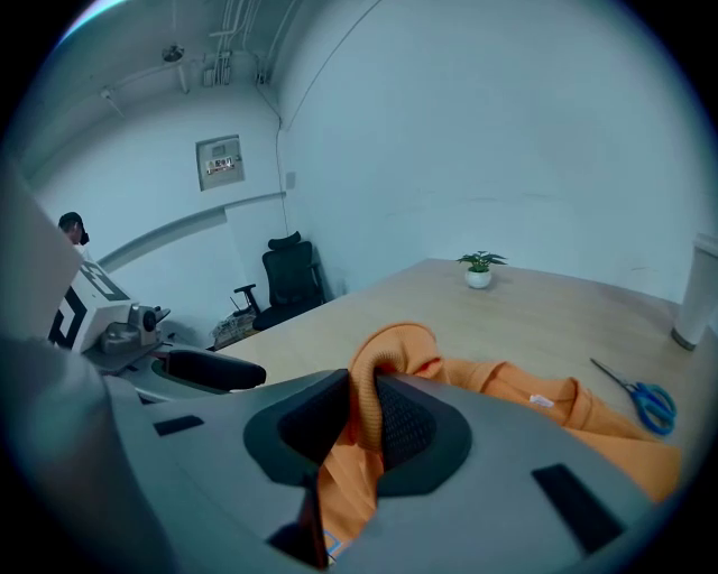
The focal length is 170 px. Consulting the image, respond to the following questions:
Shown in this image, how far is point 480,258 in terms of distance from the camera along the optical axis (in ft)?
1.148

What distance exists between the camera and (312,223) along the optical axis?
151.3 cm

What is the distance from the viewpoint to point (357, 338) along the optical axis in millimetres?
293

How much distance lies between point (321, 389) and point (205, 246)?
80.24 inches

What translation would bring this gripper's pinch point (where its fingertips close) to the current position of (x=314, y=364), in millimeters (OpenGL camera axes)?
(-64, -69, -139)

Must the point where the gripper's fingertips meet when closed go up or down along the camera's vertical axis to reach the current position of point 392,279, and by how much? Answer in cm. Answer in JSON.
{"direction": "up", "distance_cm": 7.4}

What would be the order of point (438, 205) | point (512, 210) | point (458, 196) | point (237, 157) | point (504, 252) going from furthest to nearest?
point (237, 157), point (438, 205), point (458, 196), point (504, 252), point (512, 210)

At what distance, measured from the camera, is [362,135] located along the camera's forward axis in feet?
2.259

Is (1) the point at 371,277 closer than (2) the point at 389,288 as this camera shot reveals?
No

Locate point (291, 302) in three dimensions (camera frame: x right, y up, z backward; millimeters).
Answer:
(-631, -144, -1482)

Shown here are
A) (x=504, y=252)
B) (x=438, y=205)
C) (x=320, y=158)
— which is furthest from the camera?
(x=320, y=158)

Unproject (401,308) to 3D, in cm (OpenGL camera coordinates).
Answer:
(8.8, -4.9, -35.9)

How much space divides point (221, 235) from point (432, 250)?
1894 millimetres

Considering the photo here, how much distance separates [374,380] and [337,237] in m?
1.236

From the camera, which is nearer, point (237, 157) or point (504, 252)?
point (504, 252)

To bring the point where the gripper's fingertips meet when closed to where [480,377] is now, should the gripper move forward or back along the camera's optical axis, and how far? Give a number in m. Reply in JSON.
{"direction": "forward", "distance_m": 0.039}

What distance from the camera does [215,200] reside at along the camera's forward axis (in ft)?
4.065

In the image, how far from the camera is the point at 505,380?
0.456 feet

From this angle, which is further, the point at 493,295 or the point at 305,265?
the point at 305,265

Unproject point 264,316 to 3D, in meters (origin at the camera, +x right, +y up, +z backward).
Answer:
(-0.740, -0.234, -1.198)

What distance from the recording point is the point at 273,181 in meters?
1.495

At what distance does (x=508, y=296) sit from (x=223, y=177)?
2189 mm

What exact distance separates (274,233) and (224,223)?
1.734 ft

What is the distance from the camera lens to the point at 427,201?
1.964 ft

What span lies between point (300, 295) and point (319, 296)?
0.823ft

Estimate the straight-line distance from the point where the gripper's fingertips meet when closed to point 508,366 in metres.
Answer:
0.188

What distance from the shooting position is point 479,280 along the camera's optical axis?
0.346 m
